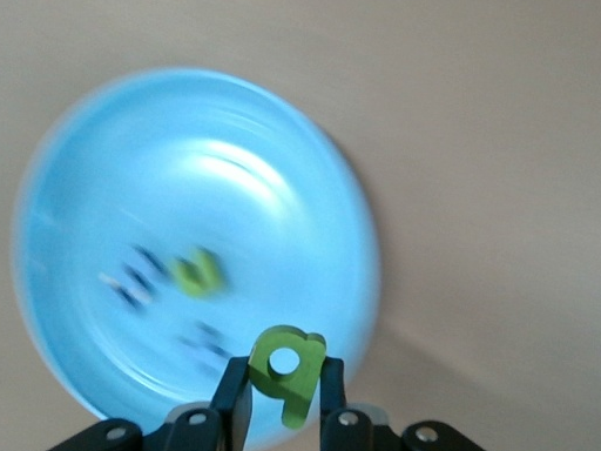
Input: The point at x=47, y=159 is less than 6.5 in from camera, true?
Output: no
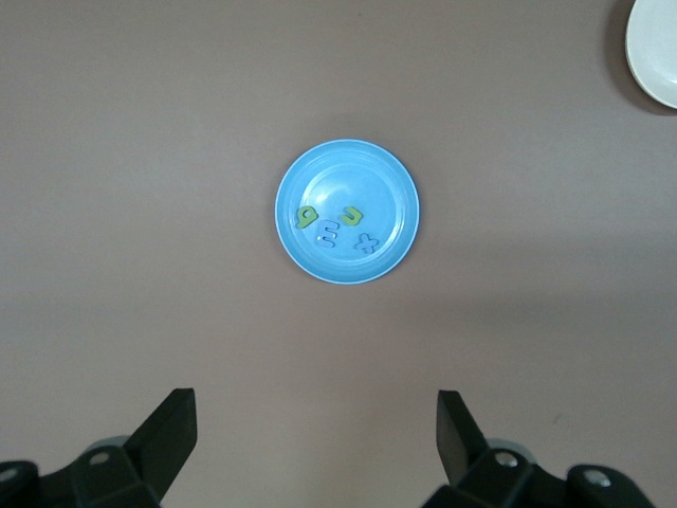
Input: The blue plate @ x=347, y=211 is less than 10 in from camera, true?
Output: no
